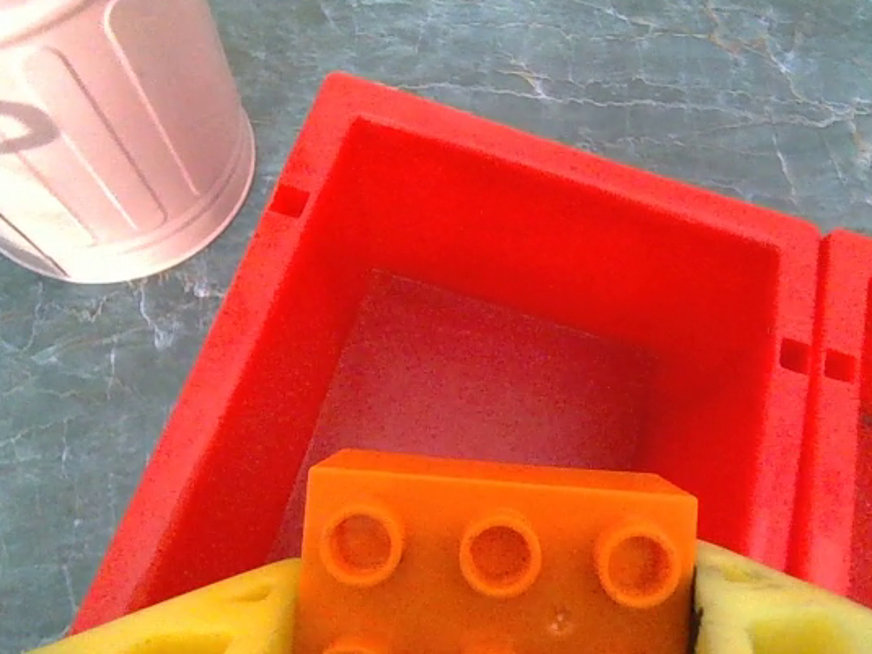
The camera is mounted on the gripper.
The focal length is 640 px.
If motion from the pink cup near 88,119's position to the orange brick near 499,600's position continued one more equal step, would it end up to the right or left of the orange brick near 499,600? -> right
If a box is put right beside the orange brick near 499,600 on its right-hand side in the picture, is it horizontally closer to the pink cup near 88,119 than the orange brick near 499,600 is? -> no
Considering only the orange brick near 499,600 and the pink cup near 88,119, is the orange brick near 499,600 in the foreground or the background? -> the foreground
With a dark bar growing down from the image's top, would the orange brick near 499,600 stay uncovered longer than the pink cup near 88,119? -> yes
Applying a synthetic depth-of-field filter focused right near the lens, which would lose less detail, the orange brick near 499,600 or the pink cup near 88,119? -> the orange brick
